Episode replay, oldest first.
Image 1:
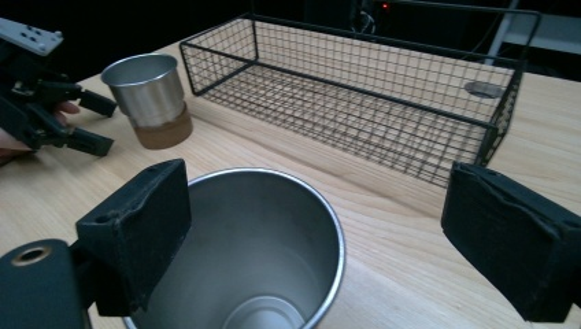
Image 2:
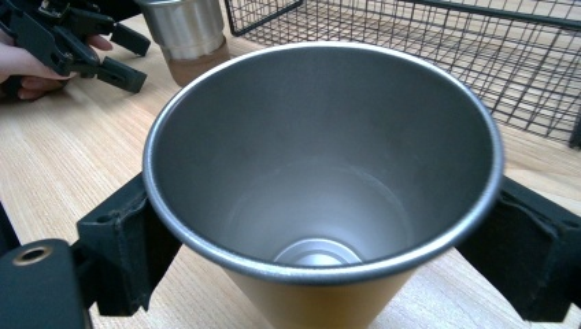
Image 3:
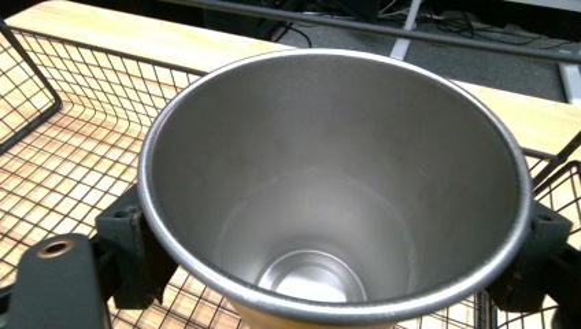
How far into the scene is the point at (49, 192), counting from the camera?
The depth of the point at (49, 192) is 216 mm.

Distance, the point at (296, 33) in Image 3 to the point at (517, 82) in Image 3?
The real-world distance between the point at (296, 33) in Image 3 and the point at (517, 82) in Image 3 is approximately 1062 mm.

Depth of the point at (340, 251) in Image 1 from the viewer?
From the lens, the point at (340, 251) in Image 1 is about 115 mm away.

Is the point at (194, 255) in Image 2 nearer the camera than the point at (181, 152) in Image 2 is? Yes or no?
no

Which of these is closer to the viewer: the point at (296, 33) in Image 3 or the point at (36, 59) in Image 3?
Measured from the camera, the closer of the point at (296, 33) in Image 3 and the point at (36, 59) in Image 3 is the point at (36, 59) in Image 3.

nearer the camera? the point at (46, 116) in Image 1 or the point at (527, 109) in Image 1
Measured from the camera, the closer of the point at (46, 116) in Image 1 and the point at (527, 109) in Image 1 is the point at (46, 116) in Image 1.

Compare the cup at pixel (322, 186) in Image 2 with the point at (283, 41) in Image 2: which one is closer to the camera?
Between the point at (283, 41) in Image 2 and the cup at pixel (322, 186) in Image 2, the nearer to the camera turns out to be the cup at pixel (322, 186) in Image 2.

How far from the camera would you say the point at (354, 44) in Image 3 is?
The distance from the camera to the point at (354, 44) in Image 3 is 1516 mm.

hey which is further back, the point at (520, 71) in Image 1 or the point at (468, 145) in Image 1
Comparing how far the point at (520, 71) in Image 1 and the point at (468, 145) in Image 1 are from the camera, the farther is the point at (468, 145) in Image 1.

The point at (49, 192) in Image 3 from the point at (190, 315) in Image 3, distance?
The Euclidean distance from the point at (49, 192) in Image 3 to the point at (190, 315) in Image 3 measures 145 mm.

